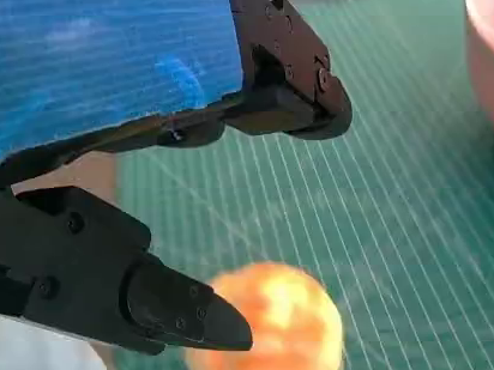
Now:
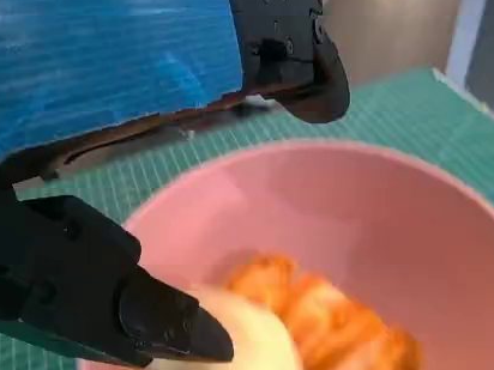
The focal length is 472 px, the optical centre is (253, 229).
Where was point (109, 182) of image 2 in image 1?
[356, 7]
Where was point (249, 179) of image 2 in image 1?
out of view
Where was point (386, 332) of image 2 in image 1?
out of view
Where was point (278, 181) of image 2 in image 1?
out of view
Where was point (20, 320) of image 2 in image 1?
on the gripper
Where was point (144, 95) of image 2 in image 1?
on the gripper
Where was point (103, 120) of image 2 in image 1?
on the gripper
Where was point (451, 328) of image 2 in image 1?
out of view
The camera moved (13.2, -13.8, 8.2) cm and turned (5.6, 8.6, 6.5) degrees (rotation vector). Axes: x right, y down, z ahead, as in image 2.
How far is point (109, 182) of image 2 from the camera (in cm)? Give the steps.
Same point in image 1: (356, 7)
Lens distortion: small
Without the rotation = (356, 7) rotated by (-5.6, -8.6, -6.5) degrees = (259, 59)
Disparity in x = 259 - 109 = 150 px
Pixels from centre = 259 - 253 = 6 px
Depth = (focal length · move right - pixels from centre · move ahead) / disparity = (472 · 13.2 - 6 · 8.2) / 150 = (6230.4 - 49.2) / 150 = 6181.2 / 150 = 41.2 cm
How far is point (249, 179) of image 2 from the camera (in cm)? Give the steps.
Same point in image 1: out of view, so can't triangulate
Estimated depth ≈ 26.7 cm
